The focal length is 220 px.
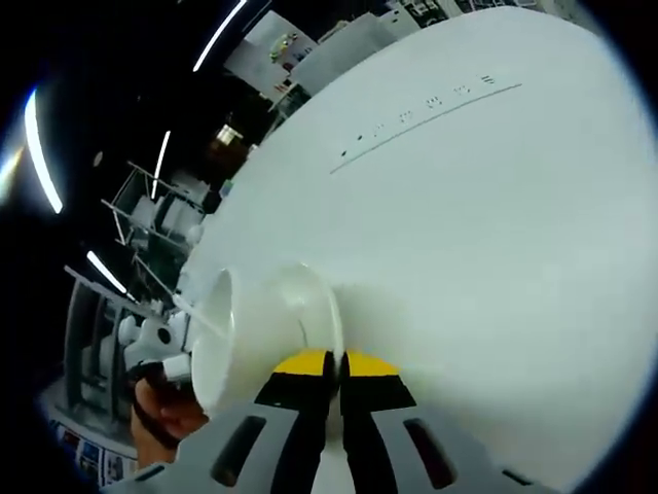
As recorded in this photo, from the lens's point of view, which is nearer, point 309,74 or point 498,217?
point 498,217

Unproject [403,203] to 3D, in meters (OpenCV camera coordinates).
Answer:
(0.061, -0.040, 0.183)

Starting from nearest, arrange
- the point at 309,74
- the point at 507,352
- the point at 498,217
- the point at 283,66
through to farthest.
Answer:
the point at 507,352 < the point at 498,217 < the point at 309,74 < the point at 283,66

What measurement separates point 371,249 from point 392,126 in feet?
0.583

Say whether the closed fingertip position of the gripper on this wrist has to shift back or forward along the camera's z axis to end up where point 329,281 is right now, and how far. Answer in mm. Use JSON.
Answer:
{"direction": "forward", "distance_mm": 78}

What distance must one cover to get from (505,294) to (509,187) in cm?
7.8

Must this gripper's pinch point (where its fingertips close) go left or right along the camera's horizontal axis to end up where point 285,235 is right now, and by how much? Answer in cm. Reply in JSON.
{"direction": "left", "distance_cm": 8.2}

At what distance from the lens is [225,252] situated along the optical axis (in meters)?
0.518

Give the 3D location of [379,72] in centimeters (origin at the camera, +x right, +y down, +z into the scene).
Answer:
(10.7, -41.3, 37.8)

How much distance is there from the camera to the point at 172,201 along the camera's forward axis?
201.4cm

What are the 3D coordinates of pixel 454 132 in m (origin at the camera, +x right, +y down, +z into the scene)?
(0.120, -0.116, 0.169)

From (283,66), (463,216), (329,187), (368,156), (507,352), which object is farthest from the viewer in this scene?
(283,66)

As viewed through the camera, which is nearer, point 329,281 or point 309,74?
point 329,281

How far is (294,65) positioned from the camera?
8.507 feet

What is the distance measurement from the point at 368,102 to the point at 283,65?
371.7 centimetres

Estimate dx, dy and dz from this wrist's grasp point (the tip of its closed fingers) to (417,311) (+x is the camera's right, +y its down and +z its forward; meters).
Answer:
(0.045, -0.013, 0.006)

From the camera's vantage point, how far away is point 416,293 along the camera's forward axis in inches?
5.52

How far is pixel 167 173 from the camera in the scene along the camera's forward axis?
378.6 centimetres

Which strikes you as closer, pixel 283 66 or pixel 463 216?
pixel 463 216

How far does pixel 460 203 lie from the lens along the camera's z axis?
143 millimetres

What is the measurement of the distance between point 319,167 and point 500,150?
0.879ft

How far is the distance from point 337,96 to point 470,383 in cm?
62.9

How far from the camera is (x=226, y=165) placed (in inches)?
178.47

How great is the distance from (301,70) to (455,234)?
3.186ft

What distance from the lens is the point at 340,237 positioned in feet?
0.727

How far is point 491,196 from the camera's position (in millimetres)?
124

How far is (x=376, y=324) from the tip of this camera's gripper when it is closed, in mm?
31
